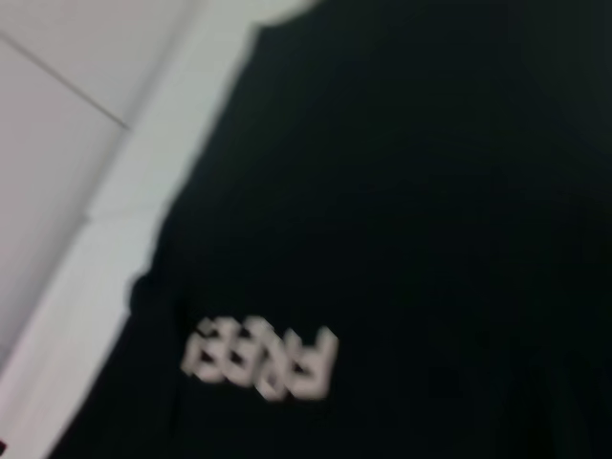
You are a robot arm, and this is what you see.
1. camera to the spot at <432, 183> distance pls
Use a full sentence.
The depth of the spot at <432, 183> is 436 mm.
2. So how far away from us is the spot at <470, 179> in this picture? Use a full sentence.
The spot at <470, 179> appears at a camera distance of 413 mm.
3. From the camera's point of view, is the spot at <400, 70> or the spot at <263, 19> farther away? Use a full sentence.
Of the spot at <263, 19> and the spot at <400, 70>, the camera is farther from the spot at <263, 19>.
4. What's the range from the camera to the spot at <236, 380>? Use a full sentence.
Along the camera's viewing axis, the spot at <236, 380> is 467 mm out.
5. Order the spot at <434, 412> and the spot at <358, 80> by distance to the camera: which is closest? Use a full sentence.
Between the spot at <358, 80> and the spot at <434, 412>, the nearer to the camera turns out to be the spot at <434, 412>.
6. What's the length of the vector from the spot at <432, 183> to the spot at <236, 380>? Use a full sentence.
The spot at <432, 183> and the spot at <236, 380> sit about 220 mm from each other.
